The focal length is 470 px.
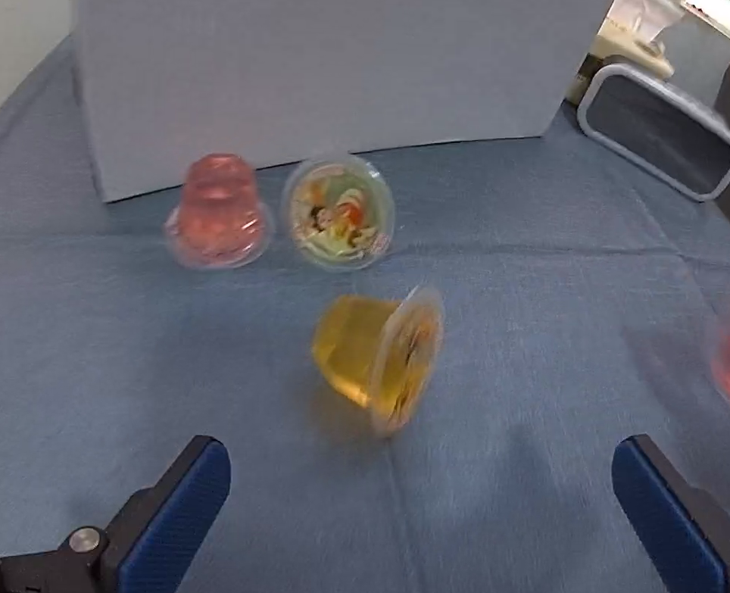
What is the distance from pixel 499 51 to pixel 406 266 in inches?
5.24

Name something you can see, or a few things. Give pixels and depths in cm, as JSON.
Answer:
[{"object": "yellow jelly cup", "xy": [375, 360], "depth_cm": 13.5}, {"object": "white box", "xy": [326, 46], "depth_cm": 17.9}, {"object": "green cup", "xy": [341, 214], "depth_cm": 17.8}, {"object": "pink cup", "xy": [216, 213], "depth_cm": 17.1}]

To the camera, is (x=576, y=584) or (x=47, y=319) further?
(x=47, y=319)

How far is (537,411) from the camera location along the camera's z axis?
0.166 m

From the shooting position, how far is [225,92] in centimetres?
17.6

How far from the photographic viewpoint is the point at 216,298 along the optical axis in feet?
0.562

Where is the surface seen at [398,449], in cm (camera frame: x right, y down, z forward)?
(1.0, 5.0, 14.8)

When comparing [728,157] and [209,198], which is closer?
[209,198]

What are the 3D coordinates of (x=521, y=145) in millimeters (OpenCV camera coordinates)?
(102, -101, 286)

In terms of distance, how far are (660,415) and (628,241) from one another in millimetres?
118

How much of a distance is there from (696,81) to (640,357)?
0.608m

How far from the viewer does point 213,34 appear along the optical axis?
0.152m

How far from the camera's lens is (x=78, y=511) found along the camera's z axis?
11.3 centimetres

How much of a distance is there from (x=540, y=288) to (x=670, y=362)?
7.9 centimetres

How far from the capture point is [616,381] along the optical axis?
0.181 meters

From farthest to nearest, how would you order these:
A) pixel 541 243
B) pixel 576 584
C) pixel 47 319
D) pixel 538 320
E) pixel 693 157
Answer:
pixel 693 157
pixel 541 243
pixel 538 320
pixel 47 319
pixel 576 584

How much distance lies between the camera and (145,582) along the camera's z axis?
0.067m

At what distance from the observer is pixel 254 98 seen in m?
0.185
